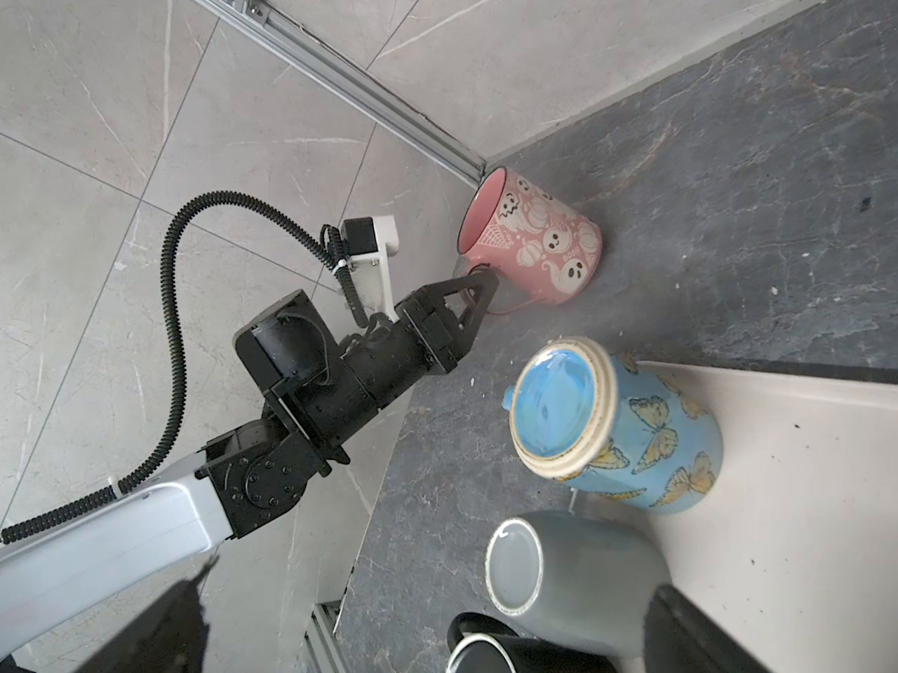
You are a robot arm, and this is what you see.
If the photo were mistakenly rotated 180 degrees and then flipped top-to-bottom, which side of centre would the blue butterfly mug at <611, 432> be on, left or right? -> left
Drag the blue butterfly mug at <611, 432> horizontally toward the nearest side edge of the frame. Which of its sides is at the front, left or right? -> right
